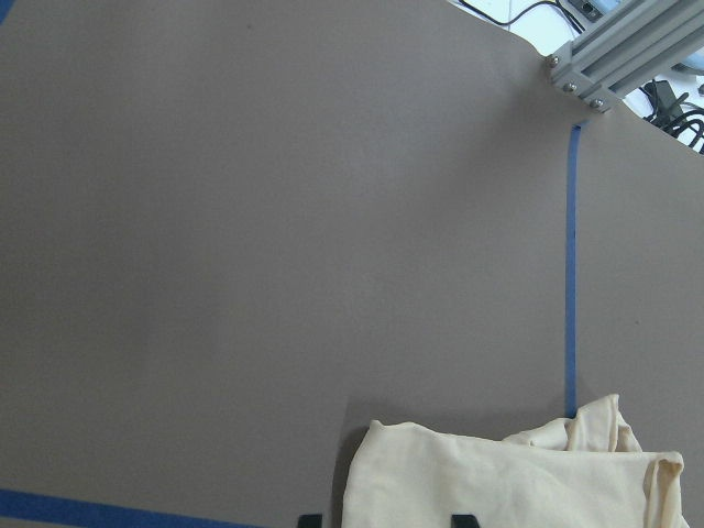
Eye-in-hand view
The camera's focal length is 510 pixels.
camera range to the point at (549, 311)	14.7 inches.
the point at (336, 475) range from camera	10.7 inches.
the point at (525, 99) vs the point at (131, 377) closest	The point at (131, 377).
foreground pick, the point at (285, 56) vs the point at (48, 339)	The point at (48, 339).
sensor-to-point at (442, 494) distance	11.4 inches.
